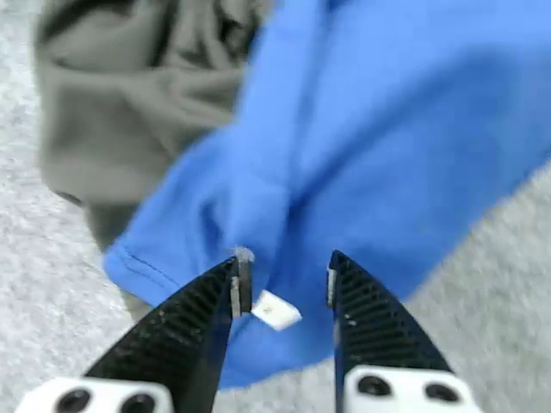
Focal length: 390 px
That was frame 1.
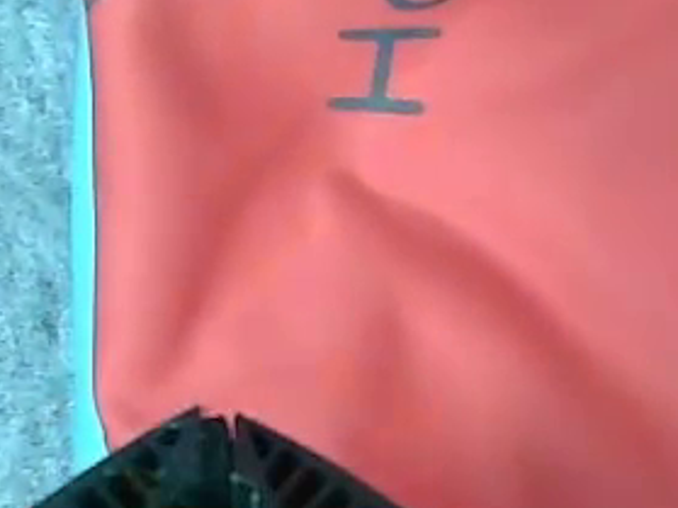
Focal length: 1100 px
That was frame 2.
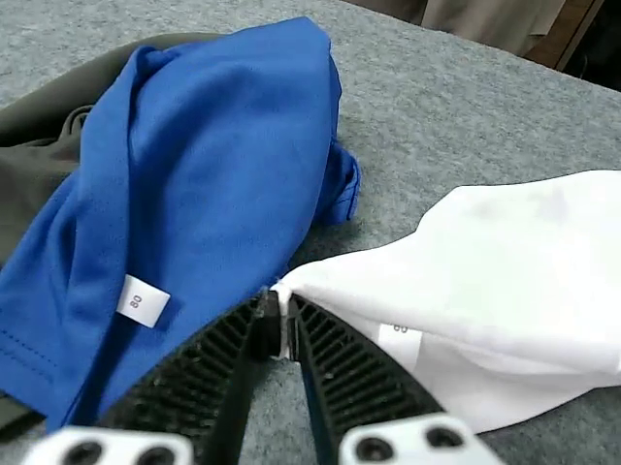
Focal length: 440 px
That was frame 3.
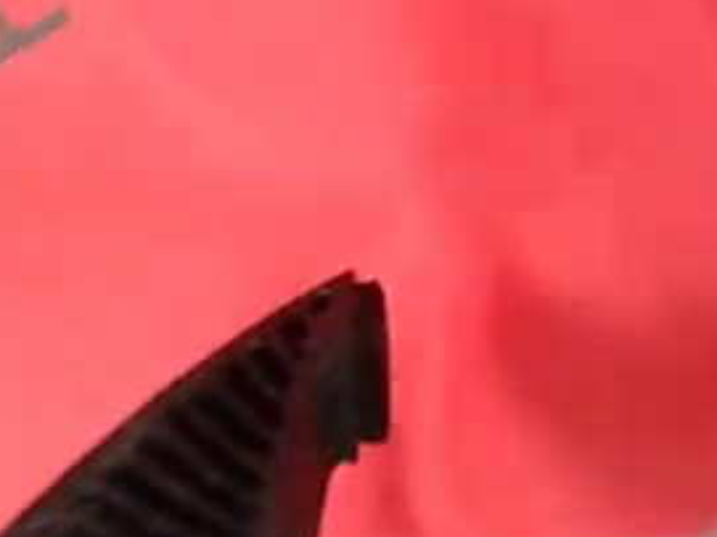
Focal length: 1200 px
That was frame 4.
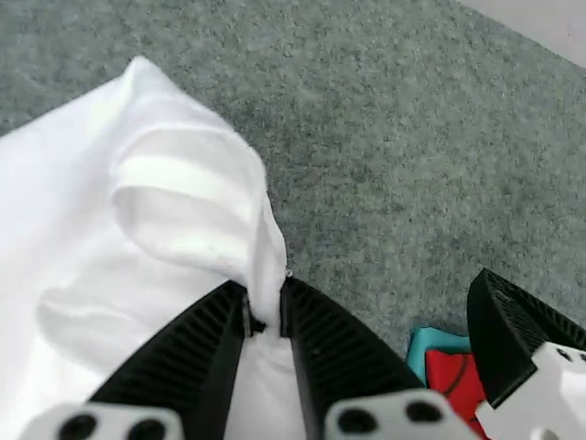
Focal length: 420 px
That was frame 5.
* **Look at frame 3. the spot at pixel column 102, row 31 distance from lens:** 0.374 m
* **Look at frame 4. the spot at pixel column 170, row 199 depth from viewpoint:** 0.164 m
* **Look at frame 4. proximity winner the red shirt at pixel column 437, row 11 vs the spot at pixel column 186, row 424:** the spot at pixel column 186, row 424
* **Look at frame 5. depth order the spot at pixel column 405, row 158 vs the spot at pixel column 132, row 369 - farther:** the spot at pixel column 405, row 158
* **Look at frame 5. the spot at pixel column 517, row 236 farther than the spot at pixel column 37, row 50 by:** 0.117 m
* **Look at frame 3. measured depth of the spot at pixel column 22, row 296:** 0.182 m
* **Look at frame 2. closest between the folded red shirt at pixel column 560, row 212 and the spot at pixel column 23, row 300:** the folded red shirt at pixel column 560, row 212
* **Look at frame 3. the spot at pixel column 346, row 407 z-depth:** 0.085 m
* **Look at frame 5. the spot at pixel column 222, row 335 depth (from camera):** 0.101 m
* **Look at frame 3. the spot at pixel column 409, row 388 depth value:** 0.088 m
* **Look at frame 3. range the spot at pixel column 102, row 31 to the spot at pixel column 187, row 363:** 0.368 m
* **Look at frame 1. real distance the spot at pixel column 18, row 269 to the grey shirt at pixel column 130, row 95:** 0.096 m
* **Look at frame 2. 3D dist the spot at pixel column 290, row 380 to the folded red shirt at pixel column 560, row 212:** 0.054 m
